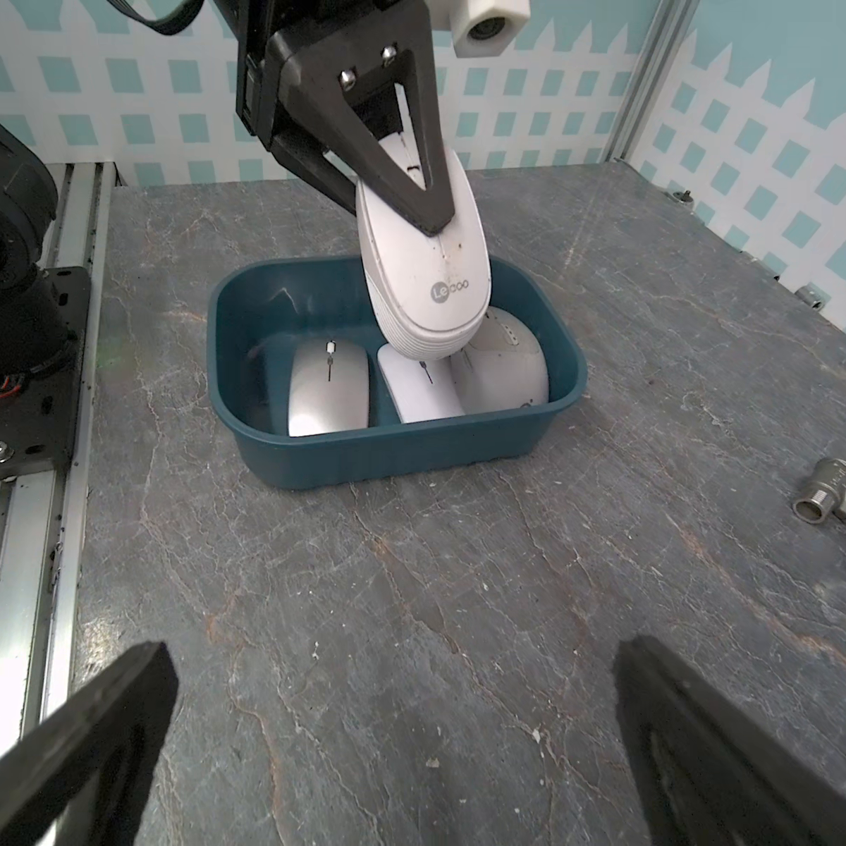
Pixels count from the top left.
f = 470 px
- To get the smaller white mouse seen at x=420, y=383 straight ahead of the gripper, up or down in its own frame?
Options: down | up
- down
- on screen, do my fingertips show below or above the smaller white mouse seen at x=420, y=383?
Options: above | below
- below
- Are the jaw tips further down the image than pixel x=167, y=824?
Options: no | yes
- no
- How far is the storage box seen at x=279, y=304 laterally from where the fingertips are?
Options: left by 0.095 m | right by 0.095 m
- left by 0.095 m
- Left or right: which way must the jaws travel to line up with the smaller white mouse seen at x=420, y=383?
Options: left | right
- right
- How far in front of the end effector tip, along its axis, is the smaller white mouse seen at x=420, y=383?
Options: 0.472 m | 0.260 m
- 0.260 m
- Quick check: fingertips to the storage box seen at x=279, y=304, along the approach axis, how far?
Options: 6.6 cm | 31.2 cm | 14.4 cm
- 31.2 cm
